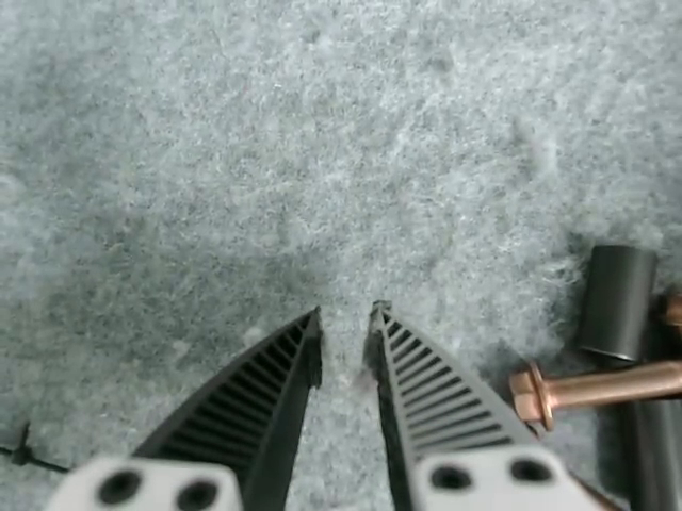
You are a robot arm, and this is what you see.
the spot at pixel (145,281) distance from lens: 16 centimeters
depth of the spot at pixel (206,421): 9 centimeters
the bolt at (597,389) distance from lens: 14 centimeters
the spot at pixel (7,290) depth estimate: 16 centimeters
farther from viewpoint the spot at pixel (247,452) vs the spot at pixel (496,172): the spot at pixel (496,172)
